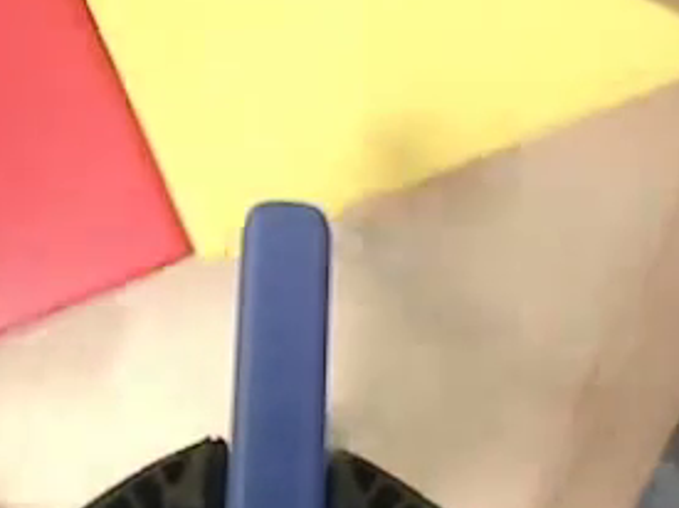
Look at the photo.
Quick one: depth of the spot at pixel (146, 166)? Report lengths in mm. 145 millimetres or so.
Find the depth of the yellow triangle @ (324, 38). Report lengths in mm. 142 millimetres or so.
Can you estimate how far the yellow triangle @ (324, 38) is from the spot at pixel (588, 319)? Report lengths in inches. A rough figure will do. My estimate is 2 inches.
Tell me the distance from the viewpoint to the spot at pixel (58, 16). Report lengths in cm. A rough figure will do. About 14 centimetres from the camera.
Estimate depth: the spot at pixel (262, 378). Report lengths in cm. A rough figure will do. 11 centimetres or so.
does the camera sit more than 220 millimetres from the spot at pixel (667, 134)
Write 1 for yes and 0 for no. 0
